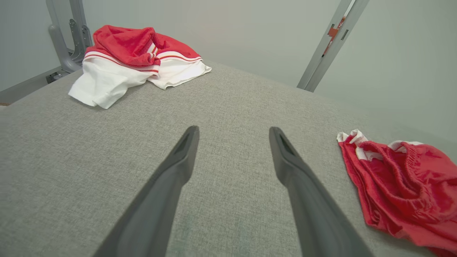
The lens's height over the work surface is 17 cm.
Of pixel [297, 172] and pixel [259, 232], pixel [297, 172] is higher.
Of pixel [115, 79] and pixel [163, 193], pixel [163, 193] is higher.
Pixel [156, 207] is 10 cm above the work surface.
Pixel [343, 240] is 12 cm above the work surface.
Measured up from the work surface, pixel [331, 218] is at 12 cm.
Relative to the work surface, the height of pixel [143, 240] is 10 cm.
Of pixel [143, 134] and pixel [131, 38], pixel [131, 38] is higher.
